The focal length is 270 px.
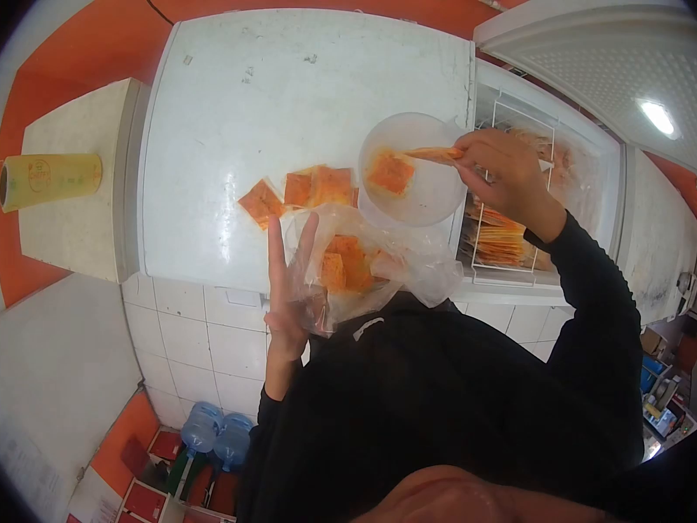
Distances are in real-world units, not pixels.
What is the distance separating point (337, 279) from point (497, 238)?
514 millimetres

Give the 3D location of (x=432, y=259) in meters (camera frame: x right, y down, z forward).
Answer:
(0.142, -0.003, 0.441)

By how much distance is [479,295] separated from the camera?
67.4 cm

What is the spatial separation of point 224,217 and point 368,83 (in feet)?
1.26

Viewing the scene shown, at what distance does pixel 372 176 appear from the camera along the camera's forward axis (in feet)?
1.55

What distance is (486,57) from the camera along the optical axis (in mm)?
474

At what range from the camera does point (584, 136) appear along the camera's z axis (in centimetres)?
57.0

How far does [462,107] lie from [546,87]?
38.3cm

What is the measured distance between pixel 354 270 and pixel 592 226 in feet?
3.08

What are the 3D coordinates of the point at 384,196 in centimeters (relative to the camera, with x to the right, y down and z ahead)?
(6.6, -12.0, 48.5)

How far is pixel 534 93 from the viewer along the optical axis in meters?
0.52

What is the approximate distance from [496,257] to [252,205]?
65.9 cm

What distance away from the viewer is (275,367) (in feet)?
0.98

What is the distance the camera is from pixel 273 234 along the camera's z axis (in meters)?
0.27

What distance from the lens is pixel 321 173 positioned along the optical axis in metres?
0.47

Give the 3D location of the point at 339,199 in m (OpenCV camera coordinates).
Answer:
(-0.016, -0.111, 0.473)

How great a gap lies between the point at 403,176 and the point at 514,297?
1.707ft

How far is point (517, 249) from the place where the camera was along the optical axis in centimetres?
72.2
